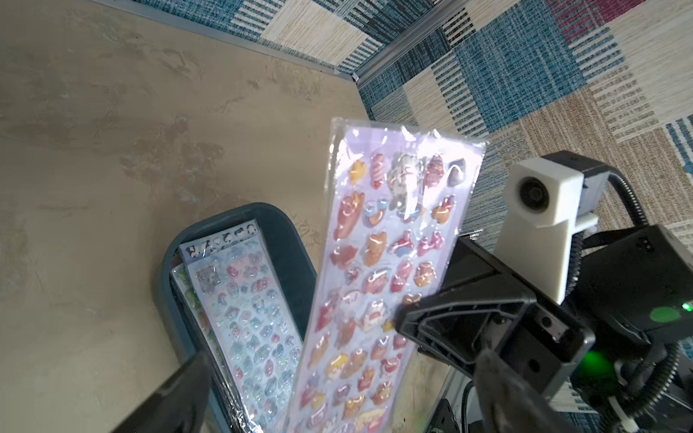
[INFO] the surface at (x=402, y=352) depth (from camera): 18.2cm
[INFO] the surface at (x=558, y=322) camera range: 17.4cm
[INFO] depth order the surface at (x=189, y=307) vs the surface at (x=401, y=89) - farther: the surface at (x=401, y=89)
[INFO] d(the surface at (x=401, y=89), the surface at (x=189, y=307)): 69.8cm
